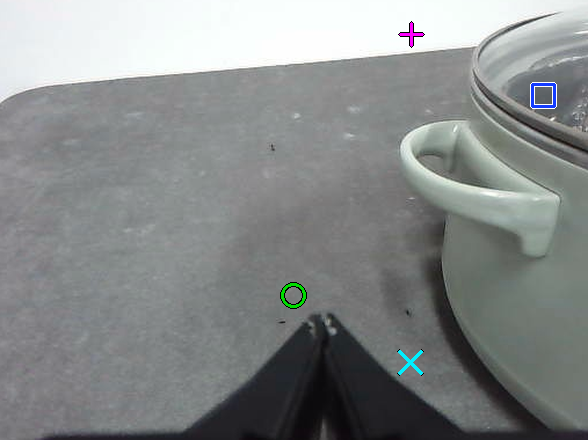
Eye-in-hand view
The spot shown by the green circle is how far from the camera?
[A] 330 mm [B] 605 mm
A
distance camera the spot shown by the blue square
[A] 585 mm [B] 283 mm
B
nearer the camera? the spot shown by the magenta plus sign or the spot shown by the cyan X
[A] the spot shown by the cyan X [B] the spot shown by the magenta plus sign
A
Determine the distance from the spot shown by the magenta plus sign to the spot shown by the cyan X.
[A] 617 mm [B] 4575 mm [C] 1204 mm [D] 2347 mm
A
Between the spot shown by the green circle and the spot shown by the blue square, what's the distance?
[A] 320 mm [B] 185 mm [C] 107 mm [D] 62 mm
B
